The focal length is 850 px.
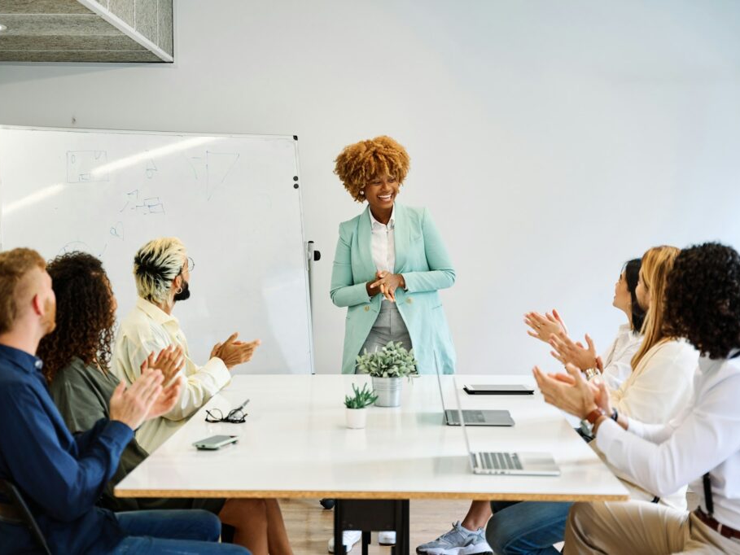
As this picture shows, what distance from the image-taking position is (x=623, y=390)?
2.65 meters

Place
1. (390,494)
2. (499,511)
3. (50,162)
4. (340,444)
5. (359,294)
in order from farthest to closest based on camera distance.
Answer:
1. (50,162)
2. (359,294)
3. (499,511)
4. (340,444)
5. (390,494)

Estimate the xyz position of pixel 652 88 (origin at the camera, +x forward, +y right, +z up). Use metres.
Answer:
(4.57, 1.52, 1.02)

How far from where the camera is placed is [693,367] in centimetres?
239

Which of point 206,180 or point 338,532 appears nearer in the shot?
point 338,532

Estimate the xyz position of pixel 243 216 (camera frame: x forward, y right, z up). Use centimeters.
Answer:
(437, -65, 31)

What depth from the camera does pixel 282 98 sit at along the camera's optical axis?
459 cm

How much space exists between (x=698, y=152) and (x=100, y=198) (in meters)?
3.16

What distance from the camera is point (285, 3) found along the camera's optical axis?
456 centimetres

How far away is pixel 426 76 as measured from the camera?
15.0 feet

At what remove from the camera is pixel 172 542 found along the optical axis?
1997 mm

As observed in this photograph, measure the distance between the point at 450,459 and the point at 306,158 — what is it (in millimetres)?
2833

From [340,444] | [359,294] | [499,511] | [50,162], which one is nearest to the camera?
[340,444]

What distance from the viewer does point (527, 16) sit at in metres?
4.55

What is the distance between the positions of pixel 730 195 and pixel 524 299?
1.24m

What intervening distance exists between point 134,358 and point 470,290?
2.40 meters

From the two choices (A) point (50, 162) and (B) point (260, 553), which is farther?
(A) point (50, 162)

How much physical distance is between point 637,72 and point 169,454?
3.50 m

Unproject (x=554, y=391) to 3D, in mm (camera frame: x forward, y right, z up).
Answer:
(2162, 470, -291)

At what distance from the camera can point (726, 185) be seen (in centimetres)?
458

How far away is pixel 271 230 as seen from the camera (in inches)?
173

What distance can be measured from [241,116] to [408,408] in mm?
2487

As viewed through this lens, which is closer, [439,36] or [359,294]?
[359,294]
